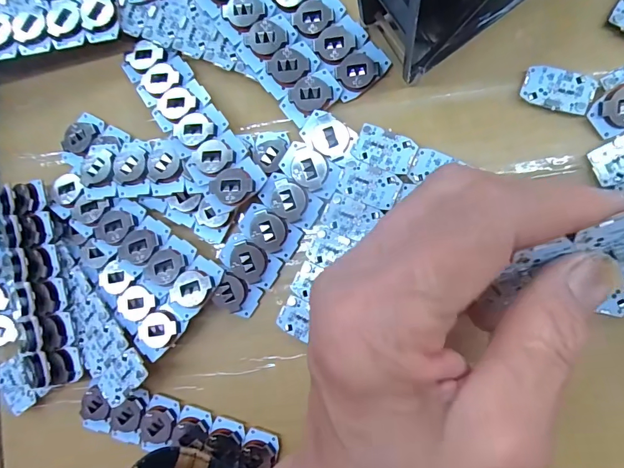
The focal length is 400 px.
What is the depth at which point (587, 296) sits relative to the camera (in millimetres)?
109

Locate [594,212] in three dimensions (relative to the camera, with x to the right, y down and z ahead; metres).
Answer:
(0.077, -0.006, 0.102)

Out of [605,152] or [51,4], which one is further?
[51,4]

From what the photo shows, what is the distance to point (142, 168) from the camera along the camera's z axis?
21.1 cm

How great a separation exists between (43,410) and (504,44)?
30.8 cm

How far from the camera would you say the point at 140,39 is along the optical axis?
0.722 feet

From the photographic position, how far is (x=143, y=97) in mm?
216

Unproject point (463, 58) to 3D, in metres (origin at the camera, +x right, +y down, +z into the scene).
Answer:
(0.073, -0.084, 0.185)

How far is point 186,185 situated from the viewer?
0.685 ft

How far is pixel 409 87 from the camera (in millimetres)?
191

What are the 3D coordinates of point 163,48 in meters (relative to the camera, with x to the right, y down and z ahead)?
(-0.077, -0.097, 0.216)

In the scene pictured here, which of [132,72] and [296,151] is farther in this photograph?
[132,72]

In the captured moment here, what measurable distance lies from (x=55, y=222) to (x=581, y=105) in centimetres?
26.7

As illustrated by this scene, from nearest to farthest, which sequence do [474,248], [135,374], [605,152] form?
[474,248], [605,152], [135,374]

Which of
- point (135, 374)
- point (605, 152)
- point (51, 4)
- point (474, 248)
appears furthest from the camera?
point (51, 4)

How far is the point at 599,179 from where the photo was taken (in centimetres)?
16.5

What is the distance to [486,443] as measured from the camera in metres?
0.094

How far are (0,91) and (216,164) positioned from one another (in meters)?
0.157

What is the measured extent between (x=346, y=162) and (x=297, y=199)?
0.030 m

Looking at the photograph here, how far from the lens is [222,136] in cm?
20.1

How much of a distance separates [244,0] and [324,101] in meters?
0.065

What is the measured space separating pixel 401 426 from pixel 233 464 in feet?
0.453

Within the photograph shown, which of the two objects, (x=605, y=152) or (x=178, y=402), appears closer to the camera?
(x=605, y=152)
